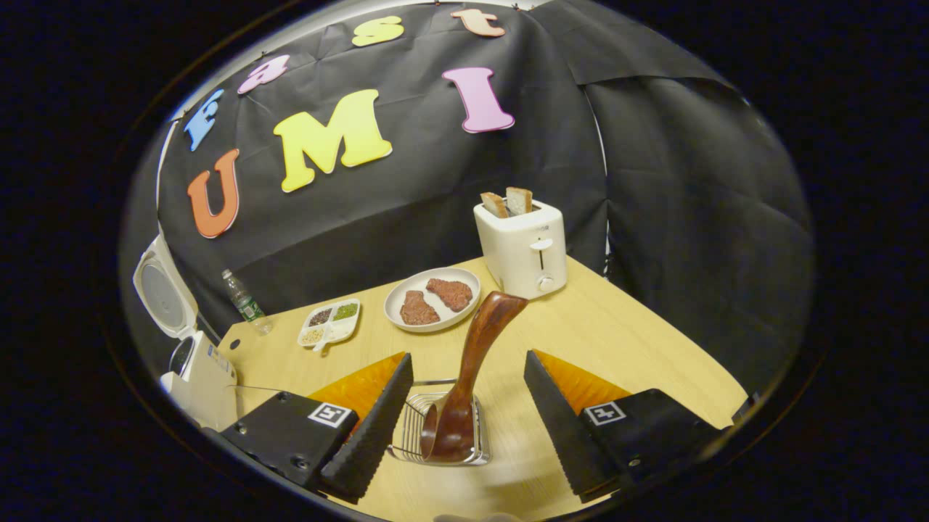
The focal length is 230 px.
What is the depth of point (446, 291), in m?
0.471
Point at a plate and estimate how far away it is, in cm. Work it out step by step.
Pixel: (464, 279)
Edge pixels: (387, 317), (480, 283)
Apparent size = √((480 − 387)² + (317 − 283)²) = 99 px
Real size ≈ 20.0 cm
Depth = focal length × real size / apparent size = 230 × 20.0 / 99 = 46.5 cm
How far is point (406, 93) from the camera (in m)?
0.504
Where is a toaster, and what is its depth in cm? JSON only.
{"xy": [524, 247], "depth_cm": 34.5}
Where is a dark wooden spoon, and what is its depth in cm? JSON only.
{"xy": [475, 348], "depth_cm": 15.3}
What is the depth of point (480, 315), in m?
0.154
